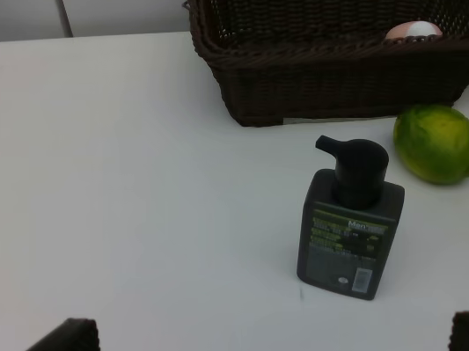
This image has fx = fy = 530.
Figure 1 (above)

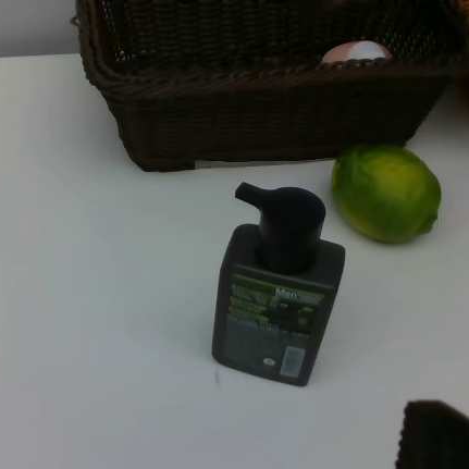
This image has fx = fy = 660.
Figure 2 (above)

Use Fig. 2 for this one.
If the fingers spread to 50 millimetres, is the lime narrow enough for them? No
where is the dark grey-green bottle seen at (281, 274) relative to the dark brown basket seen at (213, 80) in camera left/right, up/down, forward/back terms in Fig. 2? 27 millimetres to the right, 132 millimetres down and 110 millimetres back
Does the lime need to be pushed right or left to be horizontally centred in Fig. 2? Left
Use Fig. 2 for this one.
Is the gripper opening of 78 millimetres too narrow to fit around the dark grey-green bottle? No
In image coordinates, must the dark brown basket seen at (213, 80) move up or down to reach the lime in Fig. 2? Down
